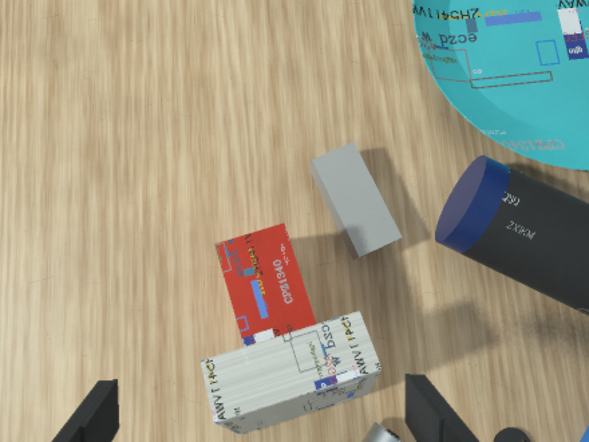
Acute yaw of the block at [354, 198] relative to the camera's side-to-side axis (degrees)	65 degrees
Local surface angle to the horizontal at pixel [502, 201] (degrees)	2 degrees
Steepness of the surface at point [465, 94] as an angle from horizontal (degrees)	26 degrees
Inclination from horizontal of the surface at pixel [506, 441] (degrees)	1 degree
